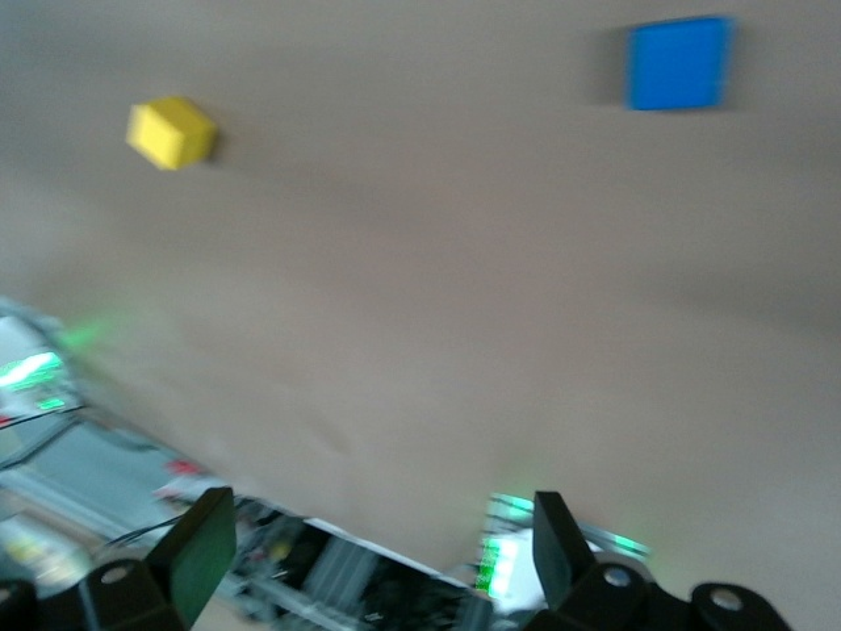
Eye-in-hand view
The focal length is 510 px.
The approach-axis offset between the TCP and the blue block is 16.8 cm.
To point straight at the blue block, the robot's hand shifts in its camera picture up.
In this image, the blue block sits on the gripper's right.
